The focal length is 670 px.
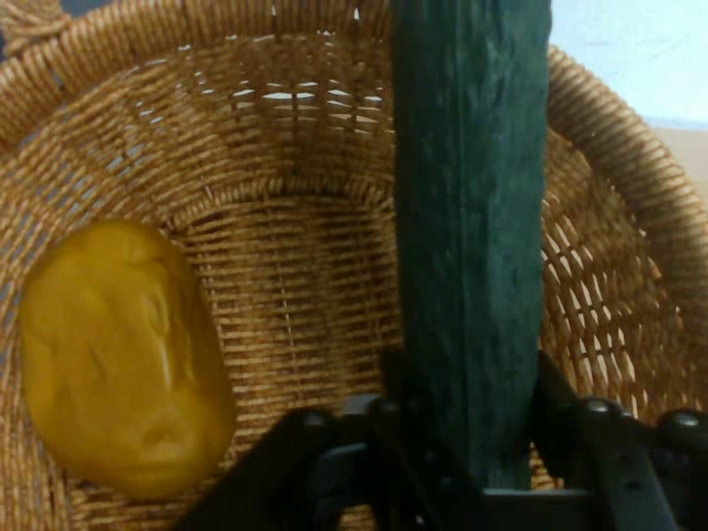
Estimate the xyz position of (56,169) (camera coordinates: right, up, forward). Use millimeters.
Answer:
(-103, 33, 233)

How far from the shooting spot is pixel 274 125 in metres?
0.246

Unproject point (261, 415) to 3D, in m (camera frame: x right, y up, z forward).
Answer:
(-0.034, -0.055, 0.244)

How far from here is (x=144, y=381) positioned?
0.657 feet

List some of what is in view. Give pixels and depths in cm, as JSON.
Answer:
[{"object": "yellow lumpy fruit", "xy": [122, 354], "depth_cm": 20.1}, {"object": "cucumber", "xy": [470, 221], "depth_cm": 13.5}, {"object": "basket floor", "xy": [300, 276], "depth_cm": 25.4}]

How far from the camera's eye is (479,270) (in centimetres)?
13.7

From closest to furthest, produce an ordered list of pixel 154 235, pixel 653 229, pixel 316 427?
pixel 316 427
pixel 653 229
pixel 154 235

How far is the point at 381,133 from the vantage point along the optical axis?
24.2cm

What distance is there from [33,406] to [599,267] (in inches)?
7.05

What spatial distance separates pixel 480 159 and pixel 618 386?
12.2cm

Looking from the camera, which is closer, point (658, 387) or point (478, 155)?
point (478, 155)

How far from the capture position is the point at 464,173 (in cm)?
13.3

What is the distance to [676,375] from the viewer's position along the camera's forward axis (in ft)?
0.633

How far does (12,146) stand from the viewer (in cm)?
21.7

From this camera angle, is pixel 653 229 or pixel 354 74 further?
pixel 354 74

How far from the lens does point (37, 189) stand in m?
0.232

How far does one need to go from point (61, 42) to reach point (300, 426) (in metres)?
0.143

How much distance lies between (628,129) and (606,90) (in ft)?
0.041
